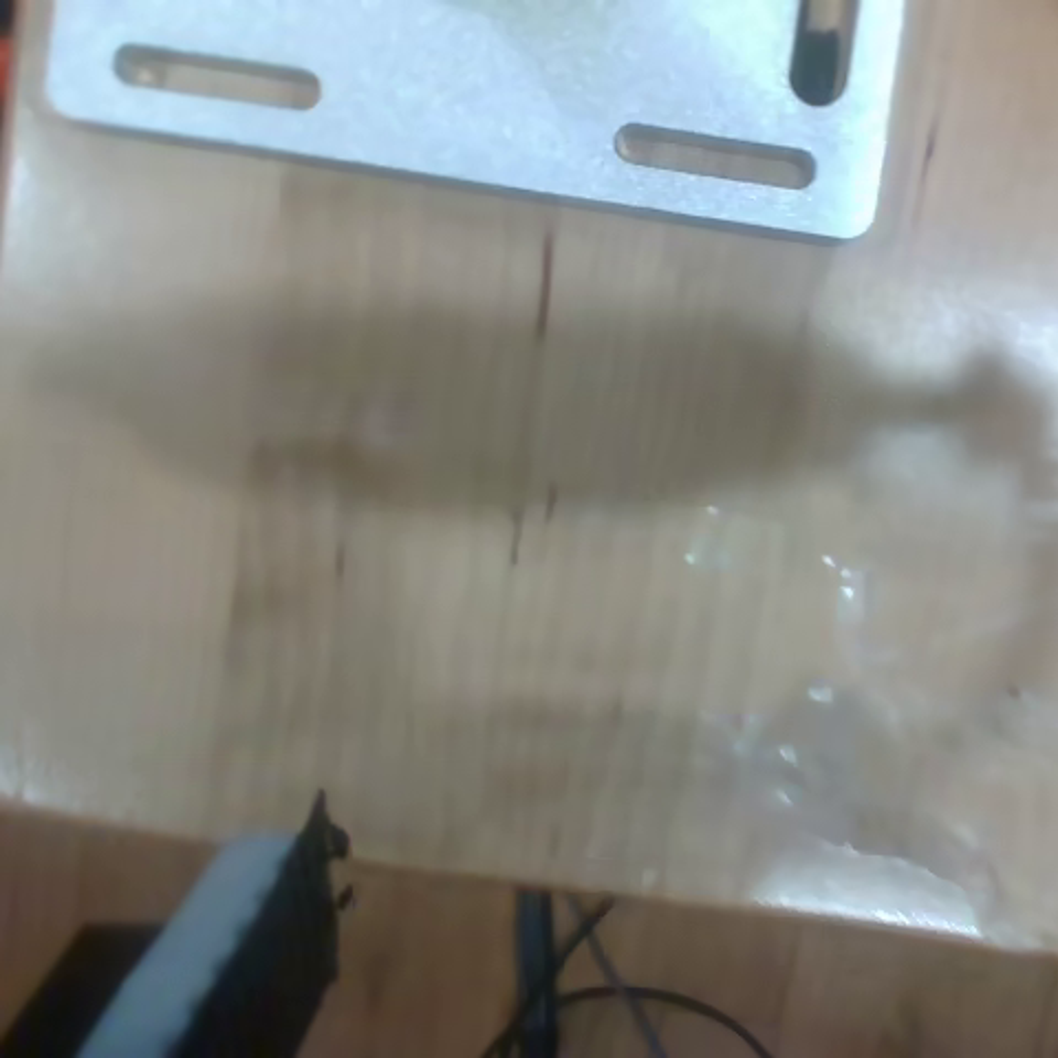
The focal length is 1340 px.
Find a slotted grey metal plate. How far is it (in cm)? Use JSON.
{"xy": [497, 93], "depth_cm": 20.6}
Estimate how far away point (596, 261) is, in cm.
21.4
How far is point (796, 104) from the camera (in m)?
0.207
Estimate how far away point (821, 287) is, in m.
0.216
